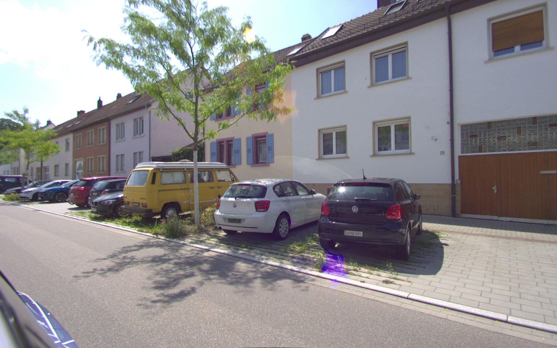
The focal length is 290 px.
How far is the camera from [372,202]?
200 inches

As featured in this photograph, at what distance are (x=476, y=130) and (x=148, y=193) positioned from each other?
1092 cm

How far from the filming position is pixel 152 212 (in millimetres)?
9334

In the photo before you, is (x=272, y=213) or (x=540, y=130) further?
(x=540, y=130)

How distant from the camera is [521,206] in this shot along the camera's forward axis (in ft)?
29.4

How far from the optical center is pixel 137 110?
2470cm

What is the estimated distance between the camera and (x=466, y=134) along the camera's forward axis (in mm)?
9889

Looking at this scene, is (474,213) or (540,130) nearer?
(540,130)

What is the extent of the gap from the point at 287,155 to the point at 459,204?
773 centimetres

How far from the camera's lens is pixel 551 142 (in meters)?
8.53

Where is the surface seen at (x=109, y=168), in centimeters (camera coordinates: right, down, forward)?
(-1628, -46, 2860)

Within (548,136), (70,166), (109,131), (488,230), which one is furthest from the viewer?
(70,166)

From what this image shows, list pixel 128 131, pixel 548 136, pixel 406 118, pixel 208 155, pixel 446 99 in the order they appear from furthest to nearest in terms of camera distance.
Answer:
pixel 128 131, pixel 208 155, pixel 406 118, pixel 446 99, pixel 548 136

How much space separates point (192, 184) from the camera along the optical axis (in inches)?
412

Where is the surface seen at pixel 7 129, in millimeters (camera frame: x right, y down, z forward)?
(-18236, -2919, 19784)

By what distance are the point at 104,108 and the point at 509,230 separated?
147 ft

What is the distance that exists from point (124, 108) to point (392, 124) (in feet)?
82.8

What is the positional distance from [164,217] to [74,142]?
33276 millimetres

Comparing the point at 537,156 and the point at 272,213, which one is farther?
the point at 537,156

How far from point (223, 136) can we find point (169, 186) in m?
8.63

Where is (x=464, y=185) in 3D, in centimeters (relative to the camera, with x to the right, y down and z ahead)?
(654, 43, 996)

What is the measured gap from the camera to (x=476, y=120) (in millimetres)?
9623

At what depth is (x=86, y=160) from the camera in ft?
107
